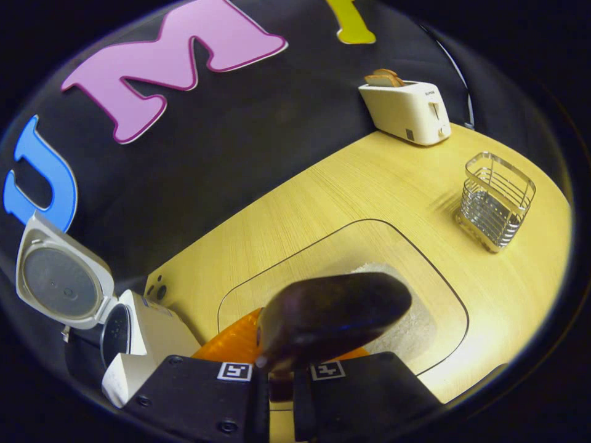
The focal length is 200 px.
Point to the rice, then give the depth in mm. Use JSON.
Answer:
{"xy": [410, 326], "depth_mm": 171}

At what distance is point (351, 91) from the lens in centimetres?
36.5

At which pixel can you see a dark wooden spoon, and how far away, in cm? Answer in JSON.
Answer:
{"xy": [333, 320], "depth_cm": 4.8}

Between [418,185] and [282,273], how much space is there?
30.8 centimetres

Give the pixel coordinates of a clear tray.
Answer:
(431, 271)

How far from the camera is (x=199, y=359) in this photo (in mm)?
57

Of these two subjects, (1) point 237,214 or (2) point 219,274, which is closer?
(2) point 219,274

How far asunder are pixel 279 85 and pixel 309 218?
30.7 cm

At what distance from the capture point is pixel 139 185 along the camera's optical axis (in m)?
0.29

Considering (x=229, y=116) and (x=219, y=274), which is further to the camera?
(x=219, y=274)

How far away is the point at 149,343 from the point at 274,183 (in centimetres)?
45.7

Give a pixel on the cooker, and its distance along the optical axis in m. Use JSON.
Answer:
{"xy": [142, 338], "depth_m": 0.163}

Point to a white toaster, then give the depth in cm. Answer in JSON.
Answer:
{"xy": [407, 111], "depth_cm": 30.1}

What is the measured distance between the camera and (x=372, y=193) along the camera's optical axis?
1.169 ft

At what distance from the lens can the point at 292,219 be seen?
413mm

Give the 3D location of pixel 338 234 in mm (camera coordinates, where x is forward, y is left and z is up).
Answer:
(331, -73, -25)

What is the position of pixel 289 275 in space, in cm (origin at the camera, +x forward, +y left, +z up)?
(32.0, 0.8, -10.3)

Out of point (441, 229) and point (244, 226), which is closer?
point (441, 229)

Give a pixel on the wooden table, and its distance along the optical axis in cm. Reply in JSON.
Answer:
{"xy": [308, 203], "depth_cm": 42.0}

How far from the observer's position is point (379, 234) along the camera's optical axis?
0.29 metres

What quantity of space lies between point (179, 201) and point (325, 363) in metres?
0.43

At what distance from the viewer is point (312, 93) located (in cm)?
33.6

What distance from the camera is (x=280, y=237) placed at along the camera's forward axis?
1.286 feet
